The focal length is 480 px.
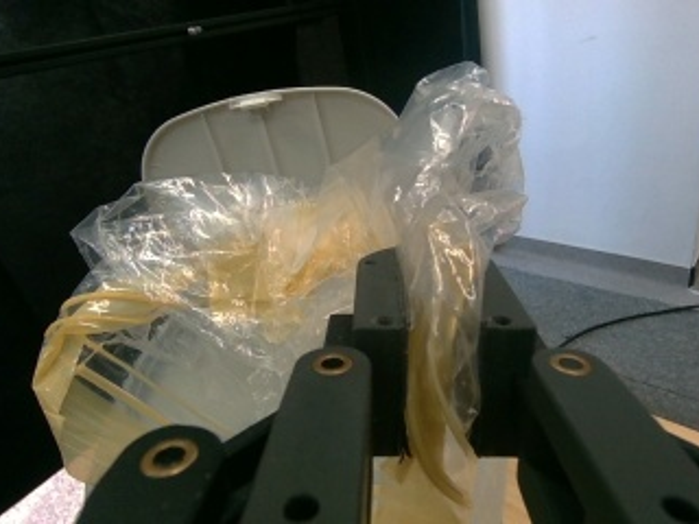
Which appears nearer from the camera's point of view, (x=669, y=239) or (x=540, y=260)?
(x=669, y=239)

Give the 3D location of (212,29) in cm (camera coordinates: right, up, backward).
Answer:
(-30.7, 52.7, -109.4)

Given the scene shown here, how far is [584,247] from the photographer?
5.706 ft

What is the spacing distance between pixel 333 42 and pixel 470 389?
4.704 ft

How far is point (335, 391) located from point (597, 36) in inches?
65.78

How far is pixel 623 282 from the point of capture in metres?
1.620

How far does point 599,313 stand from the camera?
1515 mm

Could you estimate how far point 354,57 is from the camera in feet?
4.605

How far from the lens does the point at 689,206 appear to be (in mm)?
1438

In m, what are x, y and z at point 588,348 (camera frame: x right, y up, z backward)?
(0.728, -0.263, -1.393)

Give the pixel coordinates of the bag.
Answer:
(247,284)

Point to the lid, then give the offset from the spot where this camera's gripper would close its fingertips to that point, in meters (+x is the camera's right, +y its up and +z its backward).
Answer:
(258,136), offset (-0.069, 0.080, -0.172)

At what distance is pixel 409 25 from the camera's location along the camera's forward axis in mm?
1277

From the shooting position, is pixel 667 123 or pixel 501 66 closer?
pixel 667 123

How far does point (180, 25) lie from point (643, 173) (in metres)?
1.409

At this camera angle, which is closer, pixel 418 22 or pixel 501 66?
pixel 418 22

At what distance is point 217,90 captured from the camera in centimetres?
120.2

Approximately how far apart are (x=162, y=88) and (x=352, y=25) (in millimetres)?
572

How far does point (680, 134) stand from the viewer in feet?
4.457
